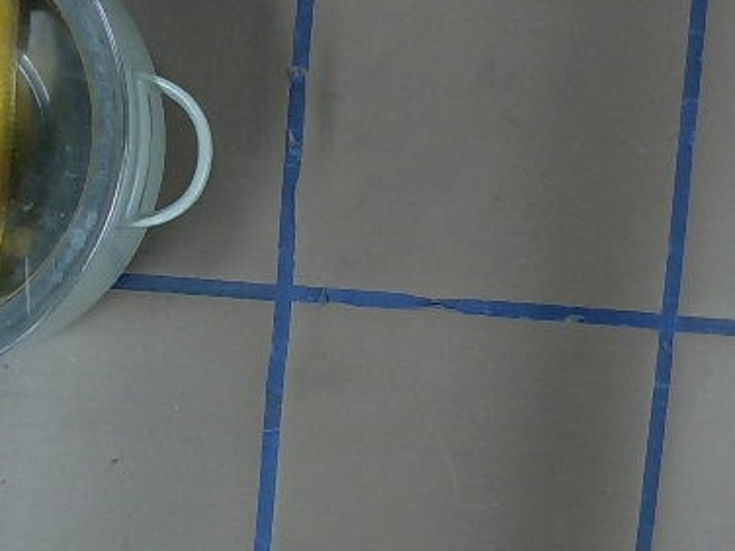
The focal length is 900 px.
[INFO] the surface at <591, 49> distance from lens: 552 mm
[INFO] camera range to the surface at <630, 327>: 568 mm
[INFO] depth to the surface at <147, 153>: 419 mm
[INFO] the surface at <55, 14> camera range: 457 mm
